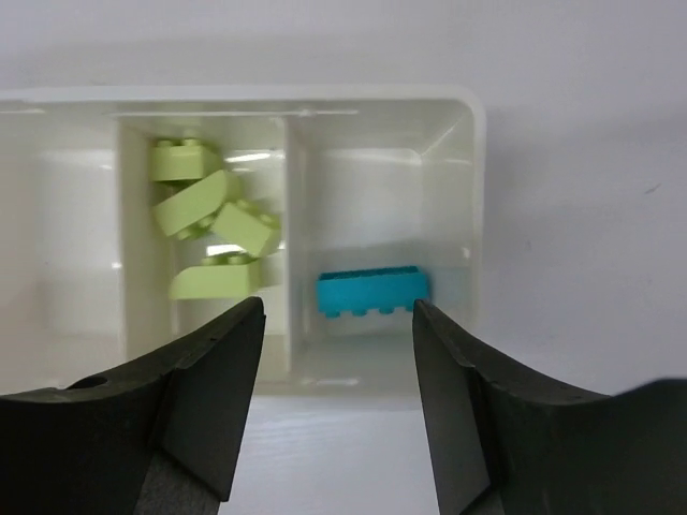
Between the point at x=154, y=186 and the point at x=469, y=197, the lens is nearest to the point at x=469, y=197.
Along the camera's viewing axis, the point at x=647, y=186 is twenty-seven centimetres out.
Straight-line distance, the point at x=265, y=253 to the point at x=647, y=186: twenty-four centimetres.
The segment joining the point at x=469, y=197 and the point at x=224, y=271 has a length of fourteen centimetres.
